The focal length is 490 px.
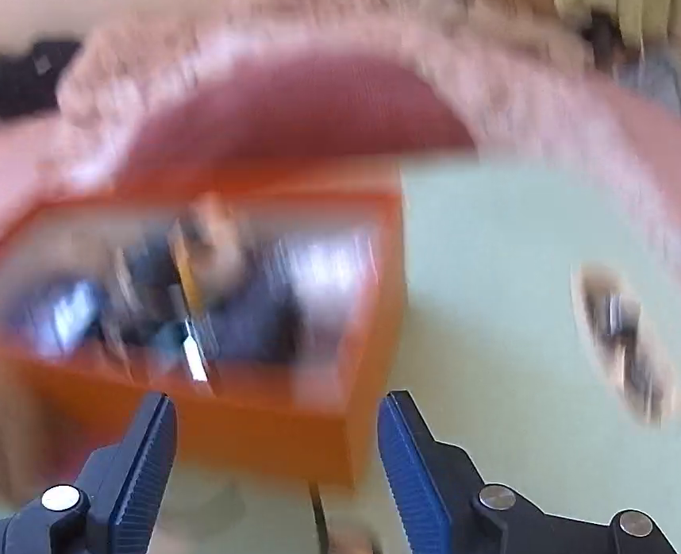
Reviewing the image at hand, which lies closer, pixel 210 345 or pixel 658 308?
pixel 210 345

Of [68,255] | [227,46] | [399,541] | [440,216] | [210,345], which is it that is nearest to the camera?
[399,541]

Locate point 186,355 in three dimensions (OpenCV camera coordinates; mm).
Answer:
(-65, 34, 200)

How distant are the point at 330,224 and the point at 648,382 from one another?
0.583ft

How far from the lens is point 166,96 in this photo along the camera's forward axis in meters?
0.63

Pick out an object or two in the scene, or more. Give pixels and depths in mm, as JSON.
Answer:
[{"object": "box", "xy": [196, 421], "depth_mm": 159}]

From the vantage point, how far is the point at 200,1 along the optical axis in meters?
1.16

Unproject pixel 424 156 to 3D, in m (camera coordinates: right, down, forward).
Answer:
(0.069, -0.097, 0.386)

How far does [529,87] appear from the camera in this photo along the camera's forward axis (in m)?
0.71

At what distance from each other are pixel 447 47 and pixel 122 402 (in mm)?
815

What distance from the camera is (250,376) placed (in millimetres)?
185

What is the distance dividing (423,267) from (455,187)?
9.3 cm

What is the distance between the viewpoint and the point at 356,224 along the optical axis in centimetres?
23.4

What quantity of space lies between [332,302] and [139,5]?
134.3 cm

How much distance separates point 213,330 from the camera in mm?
204

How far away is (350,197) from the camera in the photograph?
0.747 feet

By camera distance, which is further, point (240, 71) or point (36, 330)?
point (240, 71)

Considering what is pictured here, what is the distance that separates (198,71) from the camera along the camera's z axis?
0.63 m
